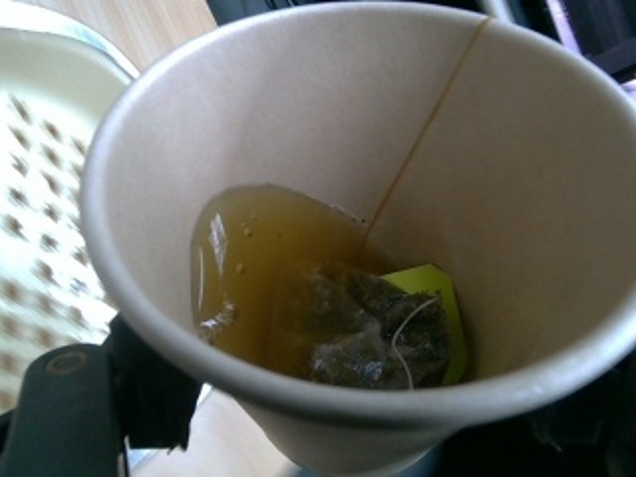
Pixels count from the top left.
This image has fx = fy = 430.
**Please tell me the depth of the cup at pixel (386,150) as seen from the camera. Report lengths in inches. Leave out the unit.**
4.6

**Kindly provide the distance between the cup at pixel (386,150) and the spot at pixel (159,406). Report lengths in inches. Leave out the unit.**
3.3

**Guess how far the spot at pixel (474,154) is from the lens. Report lengths in inches. Leave out the unit.**
4.0

**Tell me the distance from the camera to the spot at pixel (332,130). Report lengths in inches. Leave out the unit.**
4.4

